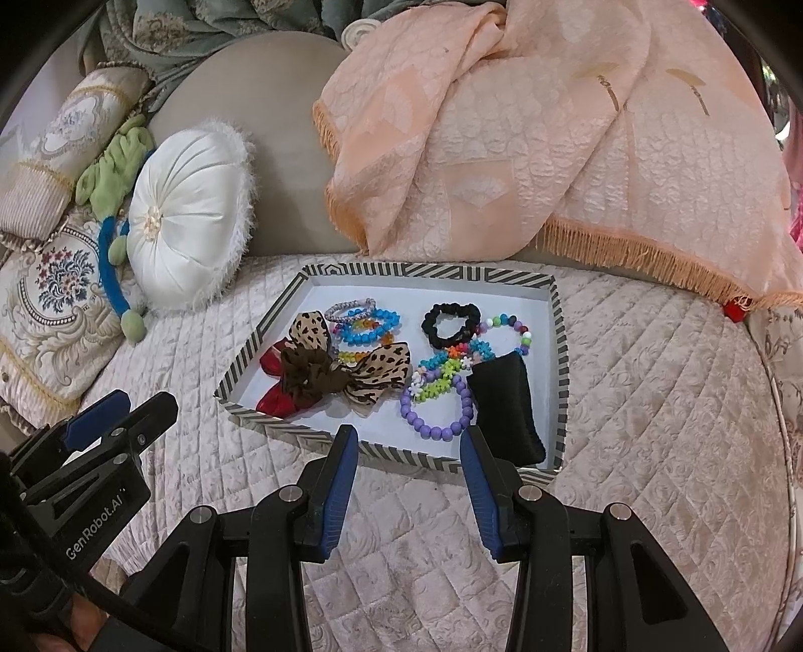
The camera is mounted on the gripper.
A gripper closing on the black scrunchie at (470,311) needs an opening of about 6 cm.
